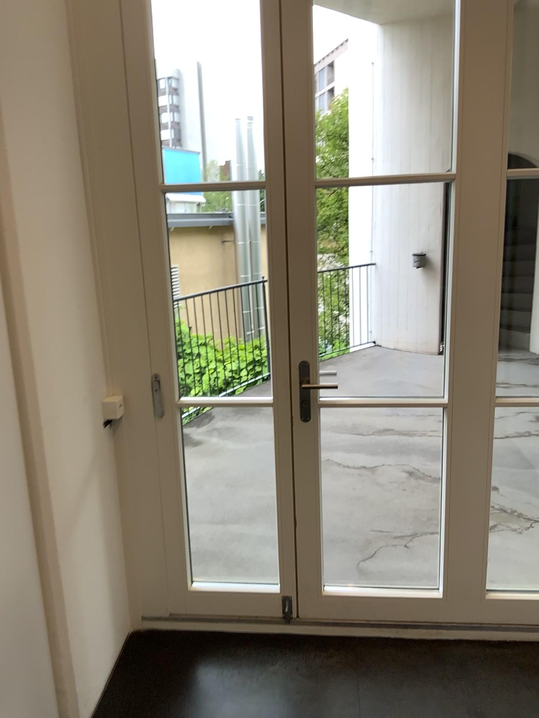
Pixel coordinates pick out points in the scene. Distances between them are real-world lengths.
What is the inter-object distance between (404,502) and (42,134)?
262cm

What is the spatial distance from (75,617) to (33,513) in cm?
42

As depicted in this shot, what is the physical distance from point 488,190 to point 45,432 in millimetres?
1573

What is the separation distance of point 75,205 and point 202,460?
2181 mm

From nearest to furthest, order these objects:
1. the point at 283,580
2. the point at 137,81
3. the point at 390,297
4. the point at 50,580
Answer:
the point at 50,580 → the point at 137,81 → the point at 283,580 → the point at 390,297

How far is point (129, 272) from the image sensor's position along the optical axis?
2.14 metres

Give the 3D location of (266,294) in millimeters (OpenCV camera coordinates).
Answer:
(-6, -200, 2115)

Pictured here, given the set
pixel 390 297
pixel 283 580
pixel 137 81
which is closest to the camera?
pixel 137 81

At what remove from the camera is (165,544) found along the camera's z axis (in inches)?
93.4

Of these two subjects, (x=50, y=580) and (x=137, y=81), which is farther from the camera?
(x=137, y=81)

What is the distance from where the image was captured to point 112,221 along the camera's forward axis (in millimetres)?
2105

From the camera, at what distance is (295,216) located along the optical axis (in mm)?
2045

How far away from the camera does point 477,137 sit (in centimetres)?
193

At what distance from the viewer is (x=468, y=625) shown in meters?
2.31

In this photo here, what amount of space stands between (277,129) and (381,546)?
200 cm

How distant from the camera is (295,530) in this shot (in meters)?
2.30

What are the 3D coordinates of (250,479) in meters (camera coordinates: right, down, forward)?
(-0.11, 0.79, 3.70)

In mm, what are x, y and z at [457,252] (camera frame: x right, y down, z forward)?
(632, -330, 1998)

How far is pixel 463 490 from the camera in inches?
85.9

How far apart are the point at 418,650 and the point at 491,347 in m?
1.18

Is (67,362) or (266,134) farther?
(266,134)

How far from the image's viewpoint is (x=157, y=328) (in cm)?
218

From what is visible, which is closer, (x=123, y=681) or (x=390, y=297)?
(x=123, y=681)
